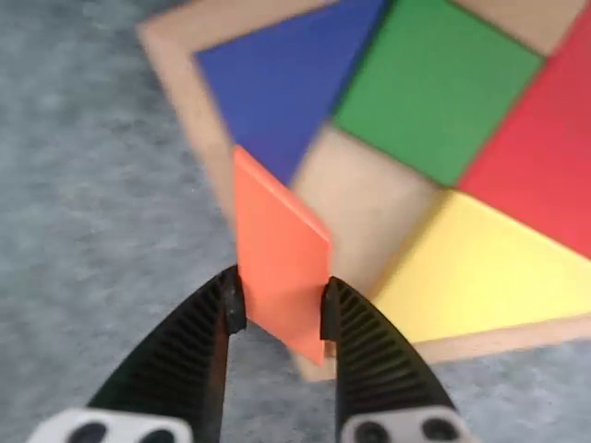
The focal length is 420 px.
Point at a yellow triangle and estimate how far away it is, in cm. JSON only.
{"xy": [471, 268], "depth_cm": 13.2}
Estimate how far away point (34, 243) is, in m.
0.139
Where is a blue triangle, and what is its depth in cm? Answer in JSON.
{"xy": [278, 83], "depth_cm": 11.0}
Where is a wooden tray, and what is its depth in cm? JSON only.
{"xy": [180, 83], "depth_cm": 11.1}
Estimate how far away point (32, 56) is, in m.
0.112
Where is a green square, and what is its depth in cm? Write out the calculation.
Pixel: (434, 83)
Endpoints: (366, 48), (497, 124)
Apparent size = sqrt((497 - 366)^2 + (124 - 48)^2) = 151 px
Real size ≈ 4.1 cm
Depth = focal length * real size / apparent size = 420 * 4.1 / 151 = 11.4 cm
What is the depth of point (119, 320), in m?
0.152
